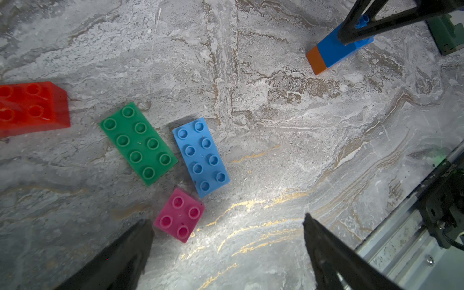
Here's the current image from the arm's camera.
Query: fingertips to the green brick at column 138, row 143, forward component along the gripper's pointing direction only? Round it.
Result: 6 cm.
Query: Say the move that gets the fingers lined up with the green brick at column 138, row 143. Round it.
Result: 8 cm to the left / 2 cm up.
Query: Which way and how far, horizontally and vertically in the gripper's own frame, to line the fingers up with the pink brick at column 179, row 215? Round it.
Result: 4 cm to the left / 3 cm down.
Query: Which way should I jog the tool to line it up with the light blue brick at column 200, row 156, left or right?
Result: Left.
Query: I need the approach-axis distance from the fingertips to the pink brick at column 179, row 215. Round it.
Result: 3 cm.
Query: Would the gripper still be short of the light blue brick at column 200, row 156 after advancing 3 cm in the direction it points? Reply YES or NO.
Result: YES.
